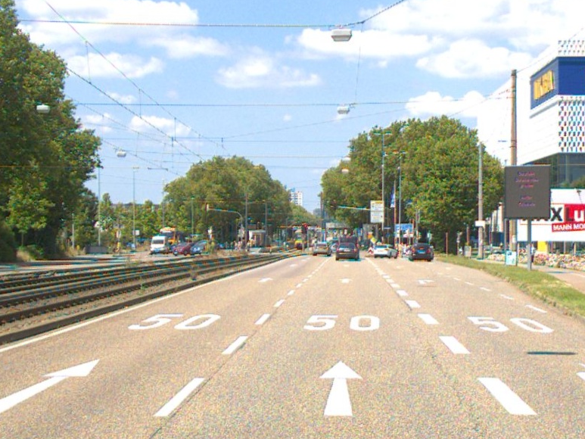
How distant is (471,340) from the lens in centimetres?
1962

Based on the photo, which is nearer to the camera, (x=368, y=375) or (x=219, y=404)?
(x=219, y=404)

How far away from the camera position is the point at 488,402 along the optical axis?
12142 mm

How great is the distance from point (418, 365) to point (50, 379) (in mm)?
4730

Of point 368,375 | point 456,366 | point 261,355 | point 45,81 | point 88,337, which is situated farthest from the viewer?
point 45,81

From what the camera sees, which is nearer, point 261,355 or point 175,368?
point 175,368

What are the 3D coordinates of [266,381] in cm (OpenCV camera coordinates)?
(-30, 176, 1394)

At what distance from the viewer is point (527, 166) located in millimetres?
64618

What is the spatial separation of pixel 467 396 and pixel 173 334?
9021 mm

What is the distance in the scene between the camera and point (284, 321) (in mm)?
24170

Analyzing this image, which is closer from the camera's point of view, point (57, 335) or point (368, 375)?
point (368, 375)

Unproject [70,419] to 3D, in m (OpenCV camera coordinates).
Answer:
(-1.99, 1.73, 11.19)

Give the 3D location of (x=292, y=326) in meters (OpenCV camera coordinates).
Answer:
(0.00, 1.92, 22.94)

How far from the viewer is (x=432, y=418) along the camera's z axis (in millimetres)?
10971

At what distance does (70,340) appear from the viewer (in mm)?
19767

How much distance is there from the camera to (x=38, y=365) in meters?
16.2

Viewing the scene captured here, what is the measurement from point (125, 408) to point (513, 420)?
372 centimetres

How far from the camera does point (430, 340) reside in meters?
19.8

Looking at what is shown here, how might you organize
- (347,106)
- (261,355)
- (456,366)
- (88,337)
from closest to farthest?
(456,366) < (261,355) < (88,337) < (347,106)

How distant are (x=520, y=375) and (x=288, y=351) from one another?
426 cm

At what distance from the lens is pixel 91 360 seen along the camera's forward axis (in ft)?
54.4

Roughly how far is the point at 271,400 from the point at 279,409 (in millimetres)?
676

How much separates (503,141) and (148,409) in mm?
65084
